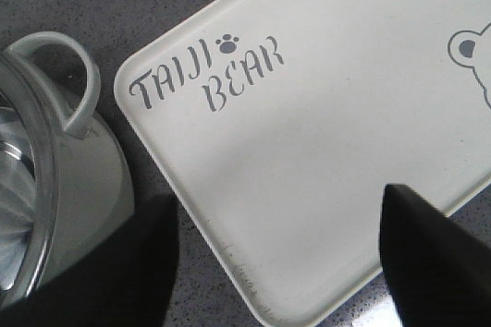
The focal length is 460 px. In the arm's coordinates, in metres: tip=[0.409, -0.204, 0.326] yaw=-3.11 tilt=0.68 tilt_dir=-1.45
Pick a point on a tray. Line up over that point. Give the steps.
Tray: at (403, 50)
Where the gripper would land: (292, 237)
Error right in the picture ≈ 0.097 m
Error up in the picture ≈ 0.158 m
Picture right, in the arm's axes = (cos(yaw), sin(yaw)) = (cos(-3.11), sin(-3.11)) = (-1.000, -0.032)
Picture up, in the arm's axes = (-sin(yaw), cos(yaw)) = (0.032, -1.000)
Move = error right * picture right + error up * picture up = 0.097 * (-1.000, -0.032) + 0.158 * (0.032, -1.000) = (-0.092, -0.161) m
Goal = tip + move = (0.409, -0.204) + (-0.092, -0.161) = (0.317, -0.365) m
Distance to move = sqrt((-0.092)^2 + (-0.161)^2) = 0.185 m
Lined up before the move (within 0.02 m)? 0.185 >= 0.02, so no
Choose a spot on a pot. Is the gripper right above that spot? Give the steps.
Pot: at (62, 193)
Where the gripper would land: (292, 237)
Error right in the picture ≈ -0.124 m
Error up in the picture ≈ 0.020 m
Picture right, in the arm's axes = (cos(yaw), sin(yaw)) = (cos(-3.11), sin(-3.11)) = (-1.000, -0.032)
Picture up, in the arm's axes = (-sin(yaw), cos(yaw)) = (0.032, -1.000)
Move = error right * picture right + error up * picture up = -0.124 * (-1.000, -0.032) + 0.020 * (0.032, -1.000) = (0.125, -0.016) m
Goal = tip + move = (0.409, -0.204) + (0.125, -0.016) = (0.534, -0.220) m
Distance to move = sqrt(0.125^2 + (-0.016)^2) = 0.126 m
Lined up (within 0.02 m)? 0.126 >= 0.02, so no
